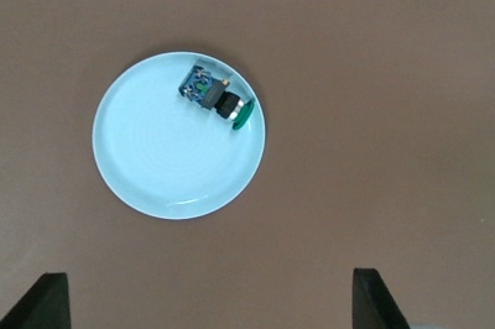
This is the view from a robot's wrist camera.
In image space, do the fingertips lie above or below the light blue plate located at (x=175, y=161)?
Below.
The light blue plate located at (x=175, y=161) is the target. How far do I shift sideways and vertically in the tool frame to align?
Left: 6.6 cm, down: 4.0 cm.
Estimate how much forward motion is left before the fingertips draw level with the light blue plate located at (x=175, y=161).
Approximately 36.3 cm.
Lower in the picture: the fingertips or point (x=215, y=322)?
Point (x=215, y=322).
